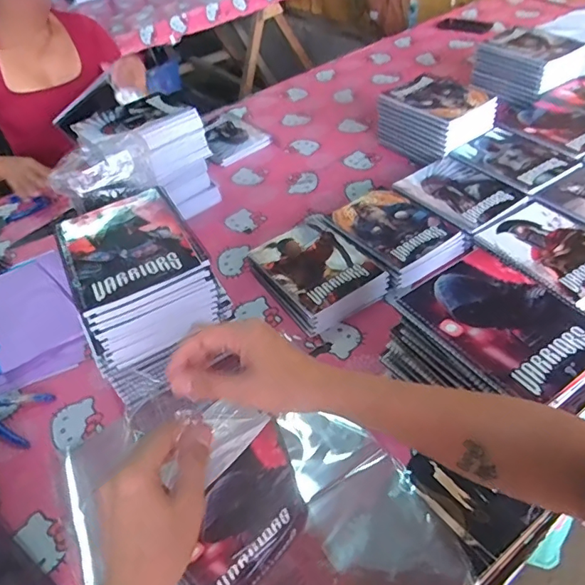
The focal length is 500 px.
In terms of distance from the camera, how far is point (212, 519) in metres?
0.48

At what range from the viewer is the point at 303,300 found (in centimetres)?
81.5

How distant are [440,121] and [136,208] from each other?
0.67 metres

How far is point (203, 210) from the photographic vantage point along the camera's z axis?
1.09 meters

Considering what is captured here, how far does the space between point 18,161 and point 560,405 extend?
1.19 metres

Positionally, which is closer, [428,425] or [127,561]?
[127,561]

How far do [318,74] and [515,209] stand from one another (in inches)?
34.92

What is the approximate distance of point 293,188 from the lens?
115.3 cm

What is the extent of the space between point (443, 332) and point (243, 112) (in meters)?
1.03

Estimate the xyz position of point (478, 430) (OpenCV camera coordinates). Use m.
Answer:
(0.145, 0.108, 0.393)

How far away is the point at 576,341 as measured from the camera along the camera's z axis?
0.56 m

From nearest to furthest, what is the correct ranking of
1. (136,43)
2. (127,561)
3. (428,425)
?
(127,561) < (428,425) < (136,43)

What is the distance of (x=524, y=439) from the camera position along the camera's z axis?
382 millimetres

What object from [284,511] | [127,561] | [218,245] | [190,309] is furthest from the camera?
[218,245]

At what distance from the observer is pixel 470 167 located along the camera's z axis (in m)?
1.03

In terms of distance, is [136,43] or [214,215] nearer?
[214,215]

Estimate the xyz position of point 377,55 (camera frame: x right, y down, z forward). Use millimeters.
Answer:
(273, -759, 1611)

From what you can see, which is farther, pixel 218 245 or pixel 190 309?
pixel 218 245

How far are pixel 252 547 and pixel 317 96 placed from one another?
4.162 ft

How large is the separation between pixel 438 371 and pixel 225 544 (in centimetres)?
31.1

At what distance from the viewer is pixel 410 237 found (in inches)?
35.23

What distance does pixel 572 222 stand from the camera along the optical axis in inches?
34.77

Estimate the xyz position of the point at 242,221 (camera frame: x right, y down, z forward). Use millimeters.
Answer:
(-107, -150, 1067)
